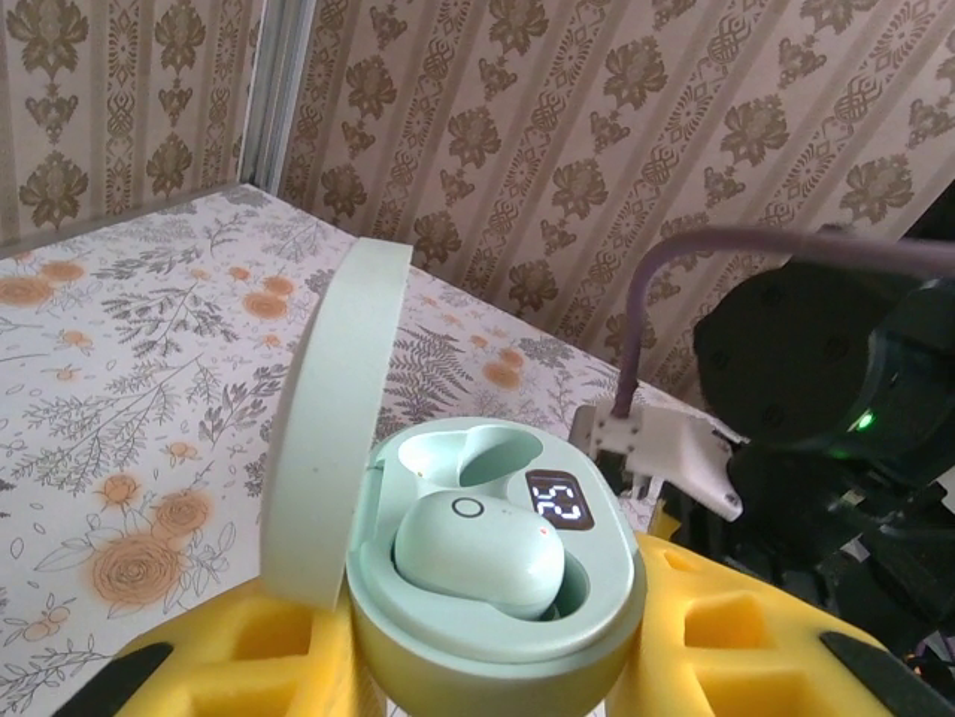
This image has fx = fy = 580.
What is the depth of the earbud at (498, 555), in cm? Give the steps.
Actual span ≈ 2.1 cm
Edges: (401, 526), (562, 574)
Span in pixels = √((562 − 401)² + (574 − 526)²) = 168 px
Depth = focal length × actual span / span in pixels = 580 × 2.1 / 168 = 7.2 cm
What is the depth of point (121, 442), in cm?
36.9
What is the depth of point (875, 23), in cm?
54.8
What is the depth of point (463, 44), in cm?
65.4
